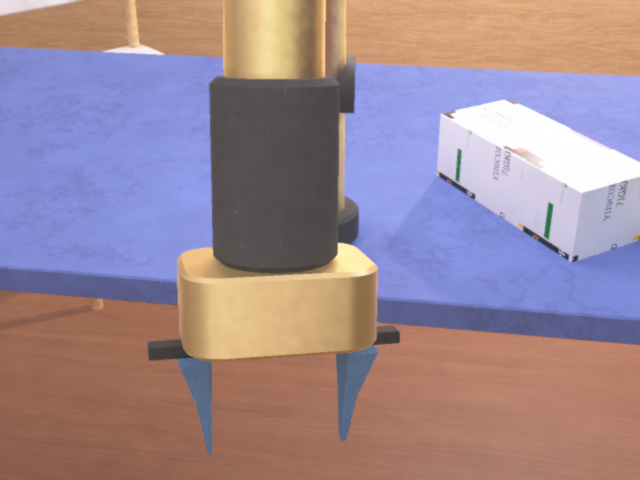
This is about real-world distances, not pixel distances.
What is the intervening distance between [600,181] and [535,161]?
72mm

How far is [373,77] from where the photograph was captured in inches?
54.82

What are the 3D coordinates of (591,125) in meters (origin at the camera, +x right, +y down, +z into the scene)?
(0.366, -0.154, 1.220)

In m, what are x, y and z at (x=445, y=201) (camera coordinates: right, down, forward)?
(0.142, -0.044, 1.025)

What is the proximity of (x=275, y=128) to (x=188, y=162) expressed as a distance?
77.5 centimetres

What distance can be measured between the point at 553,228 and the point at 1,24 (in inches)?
120.92

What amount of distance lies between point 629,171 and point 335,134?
608 millimetres

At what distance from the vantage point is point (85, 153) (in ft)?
3.762

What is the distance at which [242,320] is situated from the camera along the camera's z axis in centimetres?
37.3

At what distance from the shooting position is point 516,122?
102.1 centimetres

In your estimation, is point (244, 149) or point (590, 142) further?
point (590, 142)

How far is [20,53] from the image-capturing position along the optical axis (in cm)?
150.5

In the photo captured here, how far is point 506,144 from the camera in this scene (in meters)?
0.967

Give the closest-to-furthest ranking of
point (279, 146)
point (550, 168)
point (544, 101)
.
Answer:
1. point (279, 146)
2. point (550, 168)
3. point (544, 101)

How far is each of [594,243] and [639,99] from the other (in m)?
0.483

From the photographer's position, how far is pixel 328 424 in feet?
5.782

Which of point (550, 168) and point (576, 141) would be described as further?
point (576, 141)

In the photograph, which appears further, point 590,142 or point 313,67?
point 590,142

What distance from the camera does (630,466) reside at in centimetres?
165.8

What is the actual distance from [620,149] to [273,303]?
884 mm

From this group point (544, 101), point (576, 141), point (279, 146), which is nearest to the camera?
point (279, 146)

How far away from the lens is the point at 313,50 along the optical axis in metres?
0.369

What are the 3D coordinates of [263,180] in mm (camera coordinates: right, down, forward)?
(-23, -24, 366)
